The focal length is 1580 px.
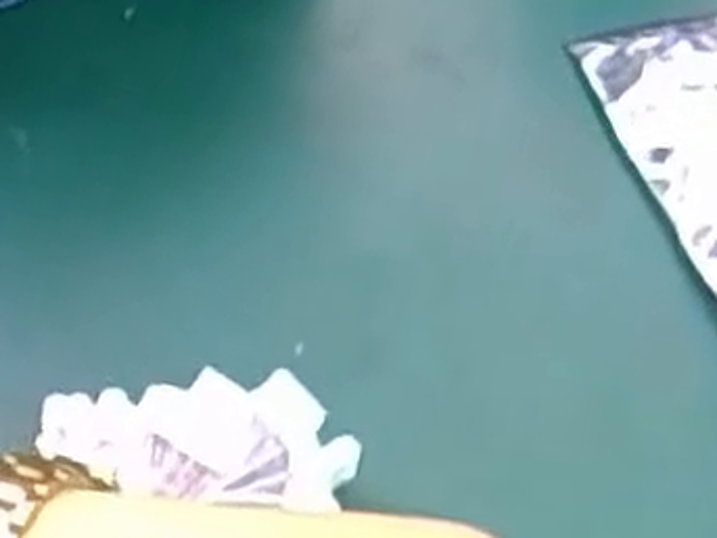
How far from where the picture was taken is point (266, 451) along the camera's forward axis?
337 mm

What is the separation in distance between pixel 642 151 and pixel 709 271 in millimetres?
47

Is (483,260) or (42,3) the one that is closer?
(483,260)

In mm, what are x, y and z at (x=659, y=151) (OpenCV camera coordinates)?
(84, -33, 437)

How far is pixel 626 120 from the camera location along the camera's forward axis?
447 mm

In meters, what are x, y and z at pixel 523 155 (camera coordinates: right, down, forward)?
(0.047, -0.032, 0.444)

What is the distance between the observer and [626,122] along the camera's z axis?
17.53 inches

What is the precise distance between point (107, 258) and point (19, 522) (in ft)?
0.54

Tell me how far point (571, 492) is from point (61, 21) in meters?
0.21

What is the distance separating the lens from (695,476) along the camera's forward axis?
376mm

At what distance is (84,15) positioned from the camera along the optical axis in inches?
18.64

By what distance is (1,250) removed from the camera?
0.43 metres

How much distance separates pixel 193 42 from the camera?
0.47 m

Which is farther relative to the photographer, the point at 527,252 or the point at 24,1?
the point at 24,1

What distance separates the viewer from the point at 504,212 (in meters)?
0.43

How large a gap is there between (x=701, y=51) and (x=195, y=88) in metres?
0.15

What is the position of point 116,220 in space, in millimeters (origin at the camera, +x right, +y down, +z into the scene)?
(-67, -13, 437)

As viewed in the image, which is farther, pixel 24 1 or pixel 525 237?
pixel 24 1

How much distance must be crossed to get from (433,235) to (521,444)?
0.234 ft

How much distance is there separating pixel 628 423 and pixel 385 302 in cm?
7.4

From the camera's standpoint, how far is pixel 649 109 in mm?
448
